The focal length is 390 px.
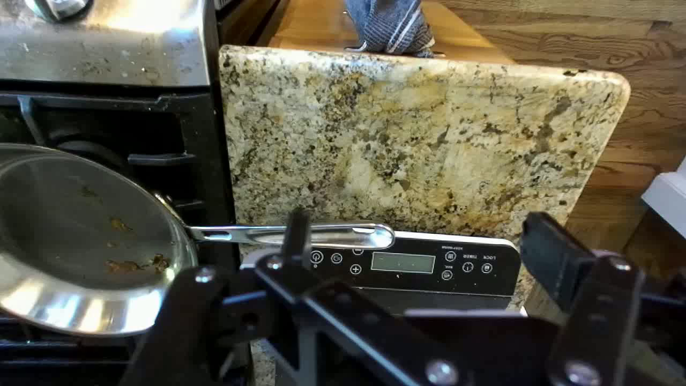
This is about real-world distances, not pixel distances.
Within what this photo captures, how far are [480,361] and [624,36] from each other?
165.1cm

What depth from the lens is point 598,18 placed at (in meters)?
1.30

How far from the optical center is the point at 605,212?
5.753 feet

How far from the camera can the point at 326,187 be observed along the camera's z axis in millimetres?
458

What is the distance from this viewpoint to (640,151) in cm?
158.4

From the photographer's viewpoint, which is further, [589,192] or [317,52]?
[589,192]

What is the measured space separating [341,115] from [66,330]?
40.6cm

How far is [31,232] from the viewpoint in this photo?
17.56 inches

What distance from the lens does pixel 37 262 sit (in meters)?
0.46

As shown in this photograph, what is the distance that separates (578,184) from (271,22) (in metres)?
0.45

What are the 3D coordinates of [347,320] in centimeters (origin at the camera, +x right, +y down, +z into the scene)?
(0.0, 2.8, 8.6)

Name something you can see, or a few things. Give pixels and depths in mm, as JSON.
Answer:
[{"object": "black appliance", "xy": [412, 281], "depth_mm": 477}, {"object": "pan", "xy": [64, 236], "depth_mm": 451}]

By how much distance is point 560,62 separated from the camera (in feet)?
4.49

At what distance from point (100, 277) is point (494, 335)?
1.704 feet

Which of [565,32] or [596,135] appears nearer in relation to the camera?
[596,135]

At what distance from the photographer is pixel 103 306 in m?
0.48

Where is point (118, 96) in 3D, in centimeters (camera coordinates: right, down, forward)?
(-21.6, -9.2, 37.3)

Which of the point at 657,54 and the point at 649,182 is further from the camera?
the point at 649,182
